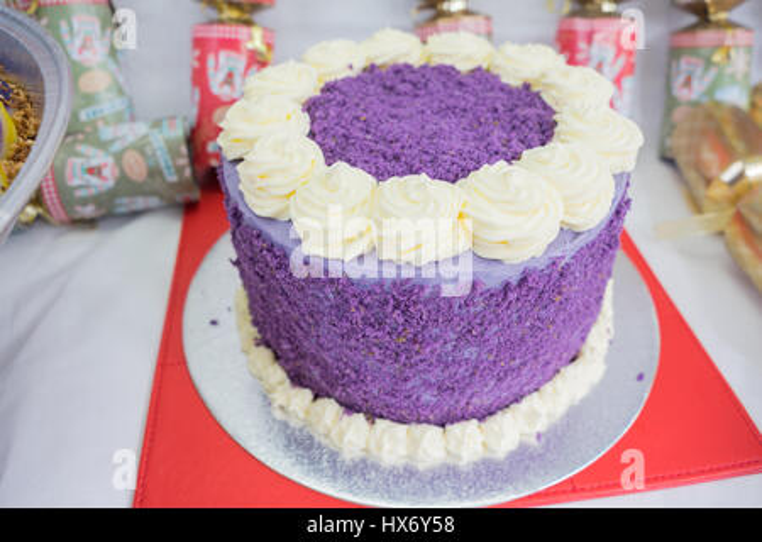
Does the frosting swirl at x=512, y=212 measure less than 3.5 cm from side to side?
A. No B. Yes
A.
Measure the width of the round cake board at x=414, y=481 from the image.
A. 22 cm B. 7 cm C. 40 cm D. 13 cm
A.
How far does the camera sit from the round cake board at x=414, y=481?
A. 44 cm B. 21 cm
A.
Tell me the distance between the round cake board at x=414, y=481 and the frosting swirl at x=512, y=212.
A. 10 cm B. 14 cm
B.
